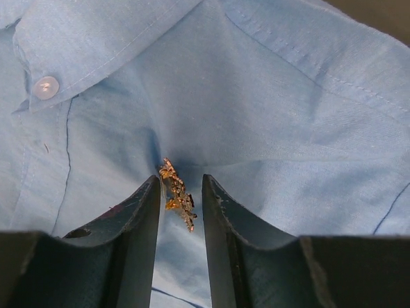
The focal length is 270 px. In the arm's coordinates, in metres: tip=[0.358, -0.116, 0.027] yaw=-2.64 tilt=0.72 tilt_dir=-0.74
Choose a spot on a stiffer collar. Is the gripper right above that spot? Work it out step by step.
Stiffer collar: at (105, 30)
Where the gripper would land: (180, 180)
Gap right in the image ≈ -0.023 m
Gap up in the image ≈ 0.072 m
Image right, in the arm's axes = (cos(yaw), sin(yaw)) = (cos(-2.64), sin(-2.64)) = (-0.877, -0.481)
Image up, in the arm's axes = (-sin(yaw), cos(yaw)) = (0.481, -0.877)
Move = gap right · image right + gap up · image up = -0.023 · (-0.877, -0.481) + 0.072 · (0.481, -0.877) = (0.055, -0.052) m
Goal = tip + move = (0.358, -0.116) + (0.055, -0.052) = (0.413, -0.168) m
Length of the move = √(0.055² + (-0.052)²) = 0.076 m
Lined up (within 0.02 m)? 0.076 ≥ 0.02, so no
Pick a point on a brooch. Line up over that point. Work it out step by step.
Brooch: at (177, 195)
Where the gripper would land: (180, 180)
Gap right in the image ≈ 0.000 m
Gap up in the image ≈ -0.007 m
Image right, in the arm's axes = (cos(yaw), sin(yaw)) = (cos(-2.64), sin(-2.64)) = (-0.877, -0.481)
Image up, in the arm's axes = (-sin(yaw), cos(yaw)) = (0.481, -0.877)
Move = gap right · image right + gap up · image up = 0.000 · (-0.877, -0.481) + (-0.007) · (0.481, -0.877) = (-0.003, 0.006) m
Goal = tip + move = (0.358, -0.116) + (-0.003, 0.006) = (0.355, -0.110) m
Length of the move = √((-0.003)² + 0.006²) = 0.007 m
Already lined up (within 0.02 m)? 0.007 < 0.02, so yes
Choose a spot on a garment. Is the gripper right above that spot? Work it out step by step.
Garment: at (278, 99)
Where the gripper would land: (180, 180)
Gap right in the image ≈ 0.047 m
Gap up in the image ≈ 0.045 m
Image right, in the arm's axes = (cos(yaw), sin(yaw)) = (cos(-2.64), sin(-2.64)) = (-0.877, -0.481)
Image up, in the arm's axes = (-sin(yaw), cos(yaw)) = (0.481, -0.877)
Move = gap right · image right + gap up · image up = 0.047 · (-0.877, -0.481) + 0.045 · (0.481, -0.877) = (-0.020, -0.062) m
Goal = tip + move = (0.358, -0.116) + (-0.020, -0.062) = (0.338, -0.178) m
Length of the move = √((-0.020)² + (-0.062)²) = 0.065 m
Lined up (within 0.02 m)? 0.065 ≥ 0.02, so no
